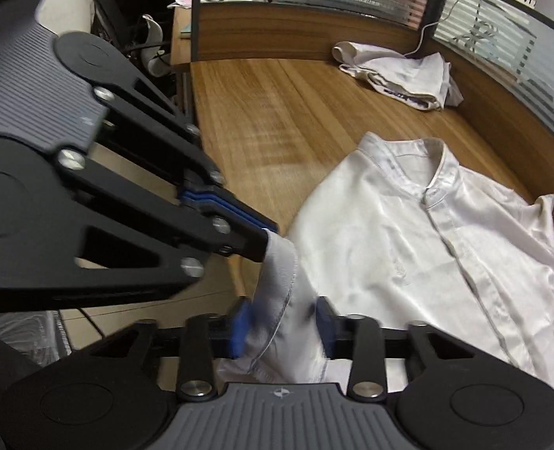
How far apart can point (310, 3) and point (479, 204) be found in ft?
1.79

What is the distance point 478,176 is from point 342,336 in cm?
48.3

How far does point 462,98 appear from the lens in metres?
0.56

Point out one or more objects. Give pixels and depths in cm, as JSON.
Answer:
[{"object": "folded garment", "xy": [404, 75], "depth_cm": 57.3}]

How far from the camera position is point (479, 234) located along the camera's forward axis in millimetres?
344

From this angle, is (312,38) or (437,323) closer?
(437,323)

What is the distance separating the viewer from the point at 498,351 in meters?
0.24

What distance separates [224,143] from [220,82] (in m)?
0.20

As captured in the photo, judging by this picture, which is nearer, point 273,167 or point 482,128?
point 273,167

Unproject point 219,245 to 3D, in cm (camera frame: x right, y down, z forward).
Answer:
(-2.5, 0.9, 12.7)

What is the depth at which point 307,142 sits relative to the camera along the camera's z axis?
422 mm

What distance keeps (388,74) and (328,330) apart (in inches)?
26.29

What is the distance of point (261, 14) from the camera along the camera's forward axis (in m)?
0.51

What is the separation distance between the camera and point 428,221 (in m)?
0.34

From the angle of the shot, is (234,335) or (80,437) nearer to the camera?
(80,437)

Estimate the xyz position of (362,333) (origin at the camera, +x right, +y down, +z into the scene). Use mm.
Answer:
(25, 32, 79)

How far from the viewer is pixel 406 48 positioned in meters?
0.63

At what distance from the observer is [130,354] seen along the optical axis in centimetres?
6.3
